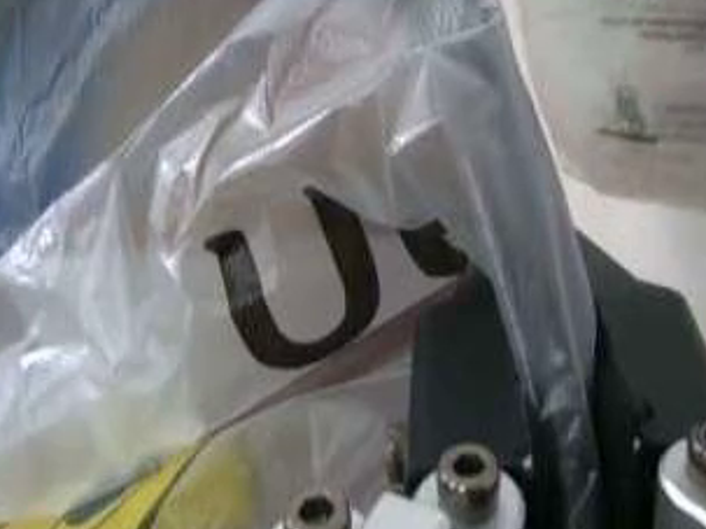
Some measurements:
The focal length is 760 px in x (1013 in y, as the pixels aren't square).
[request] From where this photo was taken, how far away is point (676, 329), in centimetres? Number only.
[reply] 10.4
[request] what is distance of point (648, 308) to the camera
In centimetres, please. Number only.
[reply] 10.8
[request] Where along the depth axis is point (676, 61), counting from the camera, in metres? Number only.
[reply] 0.410
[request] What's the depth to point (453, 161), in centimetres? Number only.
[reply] 10.7
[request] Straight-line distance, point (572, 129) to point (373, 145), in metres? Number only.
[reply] 0.380
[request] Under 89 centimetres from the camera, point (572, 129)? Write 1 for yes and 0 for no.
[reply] 1
